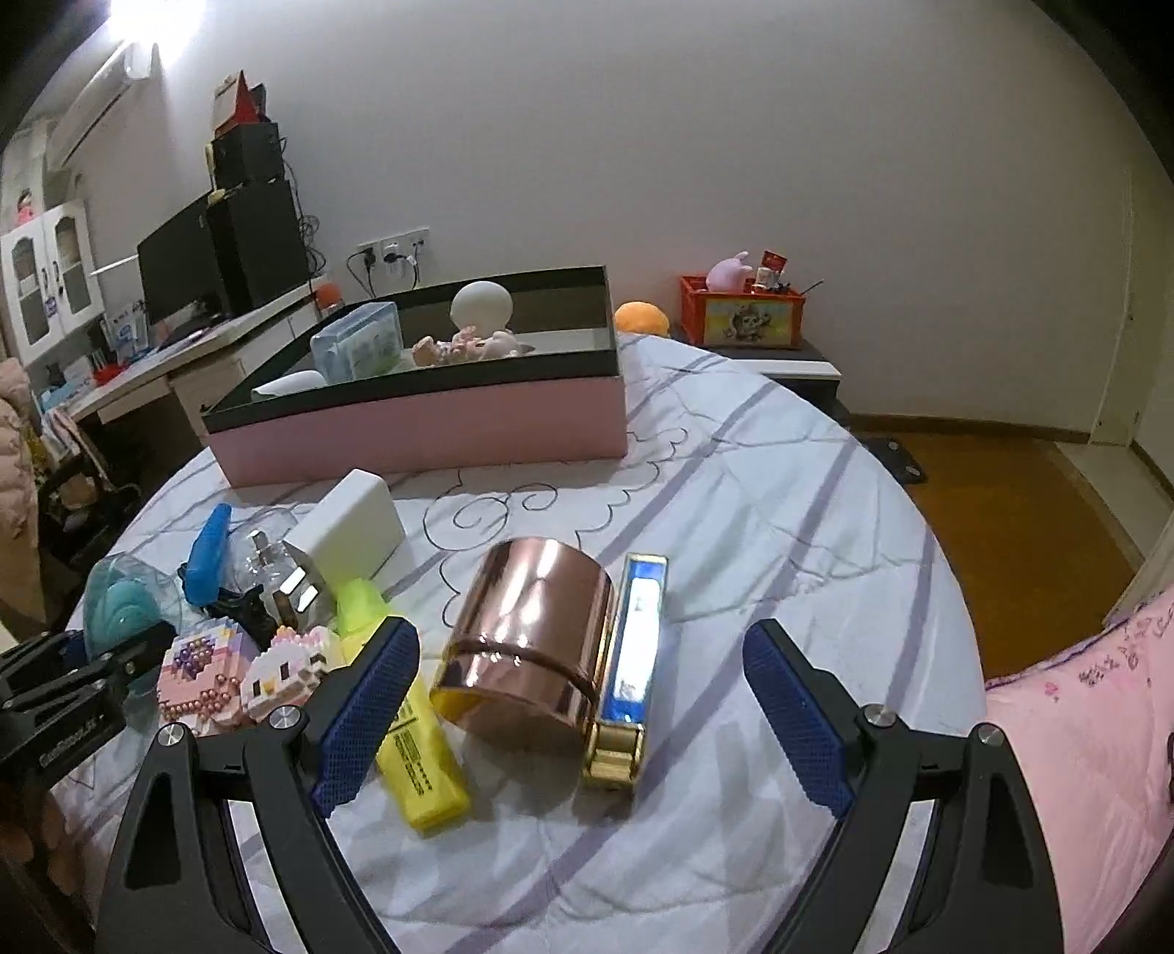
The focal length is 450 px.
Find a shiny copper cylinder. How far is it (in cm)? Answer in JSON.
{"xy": [519, 674], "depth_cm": 10.6}
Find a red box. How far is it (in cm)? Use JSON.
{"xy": [743, 319], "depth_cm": 107.2}
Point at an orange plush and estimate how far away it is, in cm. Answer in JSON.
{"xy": [637, 316], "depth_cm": 102.1}
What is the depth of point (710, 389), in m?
0.281
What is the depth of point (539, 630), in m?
0.115
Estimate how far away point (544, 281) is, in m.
0.384
